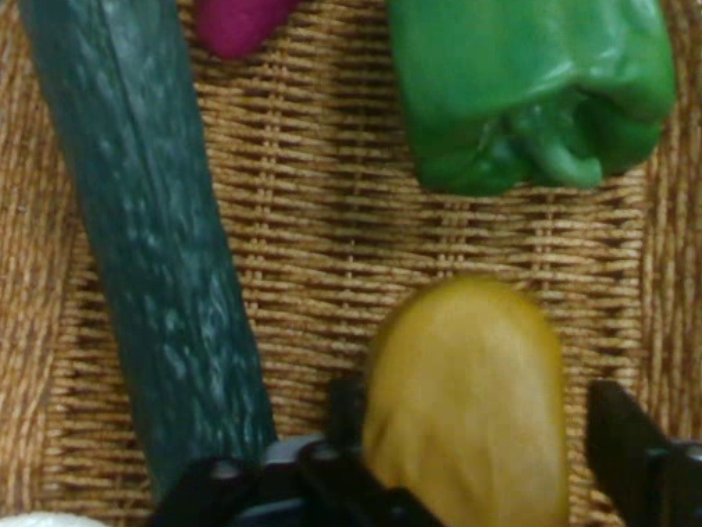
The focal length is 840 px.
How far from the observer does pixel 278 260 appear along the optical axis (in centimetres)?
26.1

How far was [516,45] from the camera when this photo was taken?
0.614 feet

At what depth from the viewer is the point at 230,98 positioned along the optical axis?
27.1 cm

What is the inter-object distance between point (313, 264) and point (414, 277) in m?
0.032

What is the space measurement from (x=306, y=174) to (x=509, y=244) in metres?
0.067

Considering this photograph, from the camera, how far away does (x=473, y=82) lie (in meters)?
0.188

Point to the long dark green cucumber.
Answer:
(152,239)

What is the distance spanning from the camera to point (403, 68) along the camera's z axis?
0.195 metres

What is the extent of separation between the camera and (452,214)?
26.0cm

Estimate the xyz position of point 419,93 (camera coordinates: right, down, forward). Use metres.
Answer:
(0.016, -0.039, 0.193)

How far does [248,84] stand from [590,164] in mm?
116

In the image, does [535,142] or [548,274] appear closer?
[535,142]

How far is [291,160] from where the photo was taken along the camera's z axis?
266mm

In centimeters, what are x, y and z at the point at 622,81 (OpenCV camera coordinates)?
(5.9, -4.0, 18.8)

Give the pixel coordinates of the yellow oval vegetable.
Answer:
(473, 408)

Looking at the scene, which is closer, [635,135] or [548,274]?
[635,135]

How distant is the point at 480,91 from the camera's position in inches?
7.39

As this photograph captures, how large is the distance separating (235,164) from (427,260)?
0.068 metres

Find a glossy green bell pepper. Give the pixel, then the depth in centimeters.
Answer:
(520, 60), 18.7 centimeters
